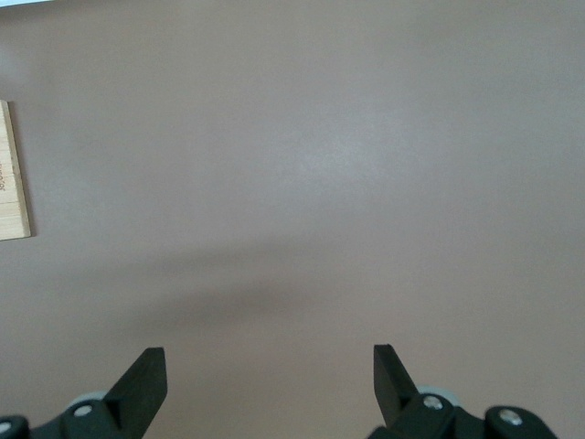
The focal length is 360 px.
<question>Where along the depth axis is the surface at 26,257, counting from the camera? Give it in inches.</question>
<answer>24.8</answer>
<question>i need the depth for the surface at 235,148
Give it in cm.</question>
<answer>61.7</answer>
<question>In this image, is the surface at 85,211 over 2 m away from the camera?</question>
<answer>nope</answer>
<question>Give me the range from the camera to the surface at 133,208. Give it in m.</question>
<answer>0.624</answer>
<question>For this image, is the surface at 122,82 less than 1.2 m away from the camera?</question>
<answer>yep</answer>
